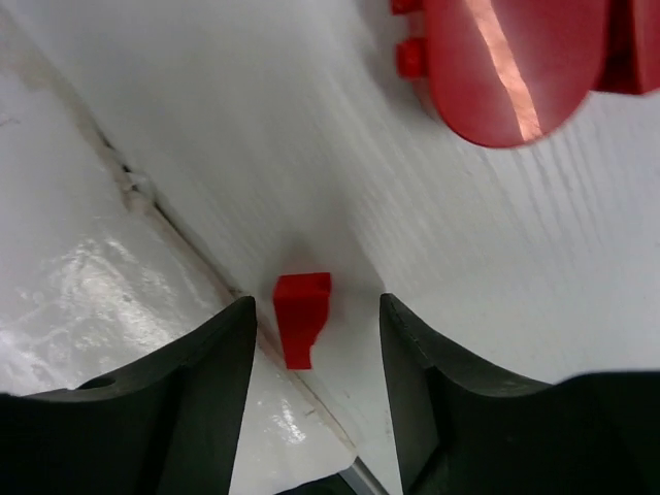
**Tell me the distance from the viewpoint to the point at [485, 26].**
87 millimetres

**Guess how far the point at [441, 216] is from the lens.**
139 millimetres

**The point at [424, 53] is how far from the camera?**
93 millimetres

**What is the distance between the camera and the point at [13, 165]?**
136 millimetres

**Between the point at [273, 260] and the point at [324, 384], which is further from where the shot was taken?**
the point at [324, 384]

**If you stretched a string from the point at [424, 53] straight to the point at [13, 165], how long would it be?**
137 millimetres

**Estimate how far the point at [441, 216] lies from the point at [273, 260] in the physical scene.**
62 millimetres

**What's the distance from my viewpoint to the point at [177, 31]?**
119 millimetres

